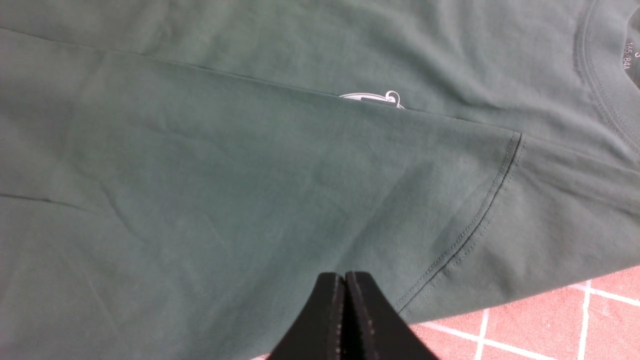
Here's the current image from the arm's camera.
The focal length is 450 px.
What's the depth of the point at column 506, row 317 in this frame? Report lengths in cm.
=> 24.4 centimetres, roughly.
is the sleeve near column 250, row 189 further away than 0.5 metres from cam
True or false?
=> False.
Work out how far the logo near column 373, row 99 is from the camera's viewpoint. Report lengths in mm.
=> Looks like 287 millimetres.
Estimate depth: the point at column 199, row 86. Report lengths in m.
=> 0.292 metres from the camera.
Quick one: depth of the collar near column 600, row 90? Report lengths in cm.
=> It's roughly 28.7 centimetres from the lens.
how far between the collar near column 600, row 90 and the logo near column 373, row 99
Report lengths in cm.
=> approx 14.3 centimetres
